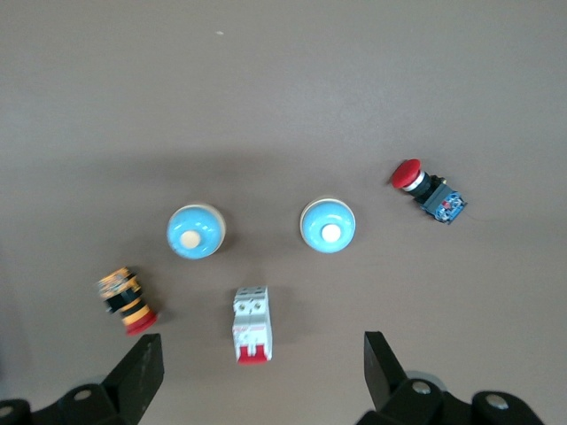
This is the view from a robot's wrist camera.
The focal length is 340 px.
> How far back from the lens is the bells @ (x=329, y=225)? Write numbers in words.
Fifteen inches
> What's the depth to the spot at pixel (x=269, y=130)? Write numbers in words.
Fifteen inches
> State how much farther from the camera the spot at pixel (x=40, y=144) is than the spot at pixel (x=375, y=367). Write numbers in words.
Ten inches
